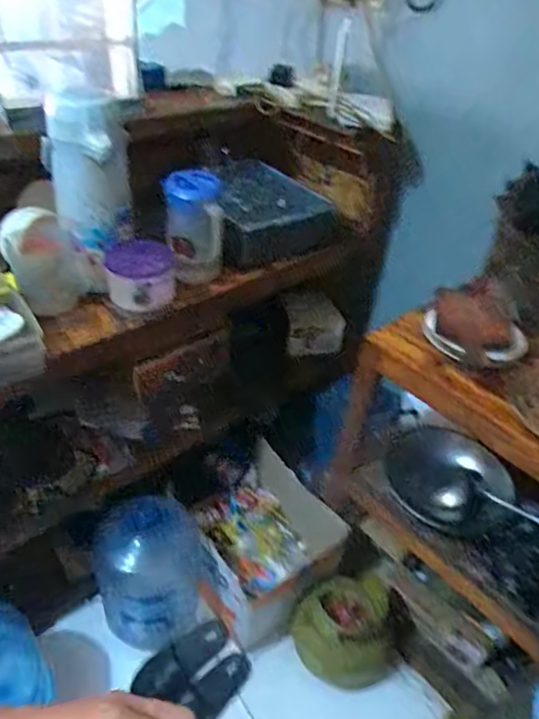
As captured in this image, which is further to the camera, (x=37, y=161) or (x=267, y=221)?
(x=267, y=221)

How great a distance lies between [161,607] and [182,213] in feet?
3.345

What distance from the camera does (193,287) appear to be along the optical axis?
1236 mm

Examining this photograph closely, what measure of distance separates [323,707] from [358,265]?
1.247m

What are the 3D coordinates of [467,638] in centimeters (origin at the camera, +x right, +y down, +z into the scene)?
(50.1, 70.6, 134.6)

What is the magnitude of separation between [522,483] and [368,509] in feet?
1.383

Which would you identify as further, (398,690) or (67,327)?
(398,690)

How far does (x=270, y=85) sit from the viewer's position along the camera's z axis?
139.8 centimetres

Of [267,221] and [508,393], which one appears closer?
[508,393]

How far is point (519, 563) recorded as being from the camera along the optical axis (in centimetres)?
119.8

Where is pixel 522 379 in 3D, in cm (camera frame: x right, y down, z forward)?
(48.9, 3.8, 103.0)

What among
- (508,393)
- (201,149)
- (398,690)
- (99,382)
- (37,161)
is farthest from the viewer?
(201,149)

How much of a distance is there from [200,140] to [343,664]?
4.880ft

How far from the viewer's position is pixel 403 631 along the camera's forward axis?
55.12 inches

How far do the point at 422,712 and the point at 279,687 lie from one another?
366 mm

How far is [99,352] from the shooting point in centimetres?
113.7

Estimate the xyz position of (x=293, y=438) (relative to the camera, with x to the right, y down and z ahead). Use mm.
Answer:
(74, 245, 1660)

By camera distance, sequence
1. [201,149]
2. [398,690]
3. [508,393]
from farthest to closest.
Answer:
[201,149] > [398,690] > [508,393]

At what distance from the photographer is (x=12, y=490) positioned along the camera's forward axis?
1140 mm

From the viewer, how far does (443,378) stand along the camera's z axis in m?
1.068

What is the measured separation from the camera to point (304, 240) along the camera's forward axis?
1.455 metres

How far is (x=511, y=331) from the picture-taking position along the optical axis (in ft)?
3.552

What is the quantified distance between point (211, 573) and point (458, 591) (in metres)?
0.651
